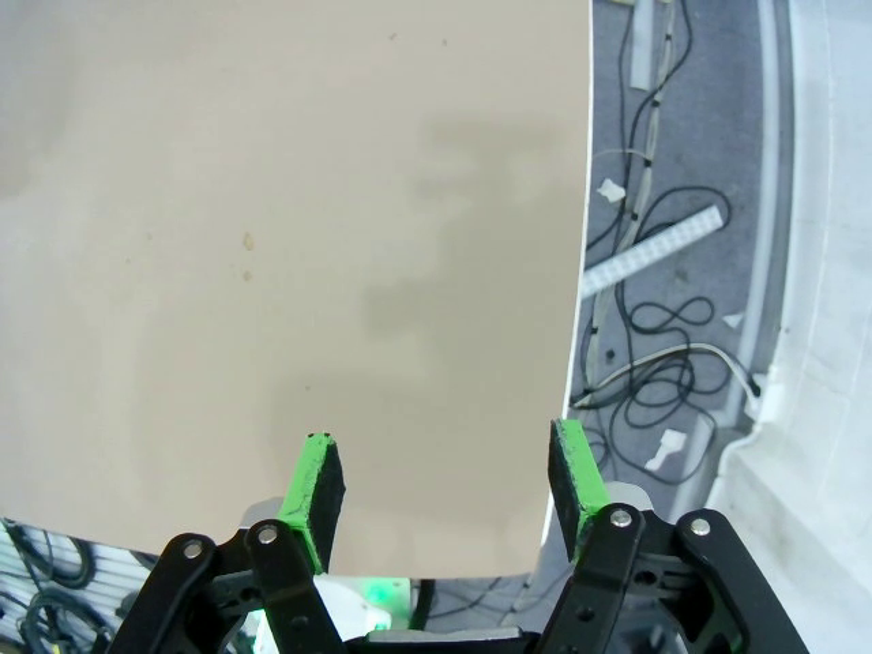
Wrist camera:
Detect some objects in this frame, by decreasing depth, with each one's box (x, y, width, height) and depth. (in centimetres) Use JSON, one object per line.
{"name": "black cable", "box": [605, 281, 125, 204], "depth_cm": 134.4}
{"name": "white cable", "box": [585, 3, 91, 377], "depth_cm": 127.6}
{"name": "white power strip", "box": [582, 204, 141, 94], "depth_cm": 123.3}
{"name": "black cable", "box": [409, 579, 27, 52], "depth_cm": 58.0}

